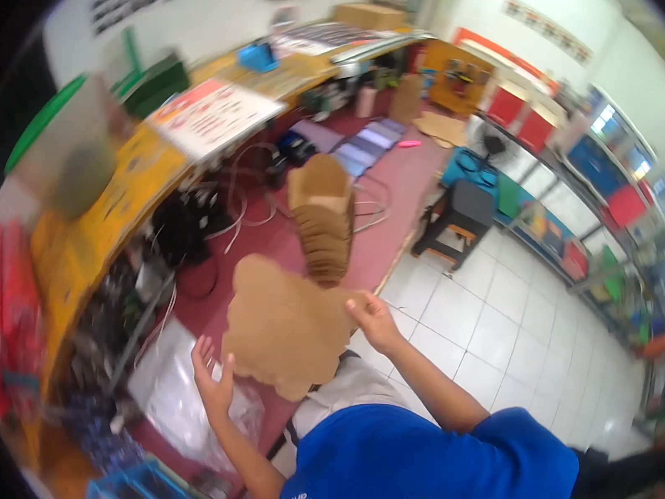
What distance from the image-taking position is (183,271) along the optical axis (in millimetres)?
714

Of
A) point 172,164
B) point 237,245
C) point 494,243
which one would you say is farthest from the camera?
point 494,243

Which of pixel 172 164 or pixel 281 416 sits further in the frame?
pixel 281 416

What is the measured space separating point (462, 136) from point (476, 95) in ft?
1.090

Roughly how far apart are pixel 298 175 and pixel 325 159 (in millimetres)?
58

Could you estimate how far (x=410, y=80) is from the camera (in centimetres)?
97.2

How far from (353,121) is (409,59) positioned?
0.596 m

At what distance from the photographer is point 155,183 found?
366 mm

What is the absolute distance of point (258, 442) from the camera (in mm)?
532

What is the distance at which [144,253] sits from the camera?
665 mm

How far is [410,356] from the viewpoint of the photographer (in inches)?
15.97

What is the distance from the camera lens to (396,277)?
1.578 metres

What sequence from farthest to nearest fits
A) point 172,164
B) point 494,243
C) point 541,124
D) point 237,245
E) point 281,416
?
1. point 494,243
2. point 541,124
3. point 237,245
4. point 281,416
5. point 172,164

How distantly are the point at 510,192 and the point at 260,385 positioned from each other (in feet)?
7.091

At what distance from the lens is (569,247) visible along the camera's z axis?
1496mm

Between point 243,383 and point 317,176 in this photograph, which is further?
point 243,383

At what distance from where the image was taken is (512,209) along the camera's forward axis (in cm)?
167.2

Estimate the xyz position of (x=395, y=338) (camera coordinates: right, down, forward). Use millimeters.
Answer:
(108, 153, 414)

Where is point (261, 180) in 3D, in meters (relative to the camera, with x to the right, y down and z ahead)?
(-0.263, -0.256, 0.898)

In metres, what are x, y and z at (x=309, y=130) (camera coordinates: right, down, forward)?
(-0.102, -0.506, 1.000)

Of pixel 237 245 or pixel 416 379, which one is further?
pixel 237 245

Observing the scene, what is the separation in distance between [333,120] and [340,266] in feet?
2.763

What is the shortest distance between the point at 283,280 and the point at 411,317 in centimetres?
127.7
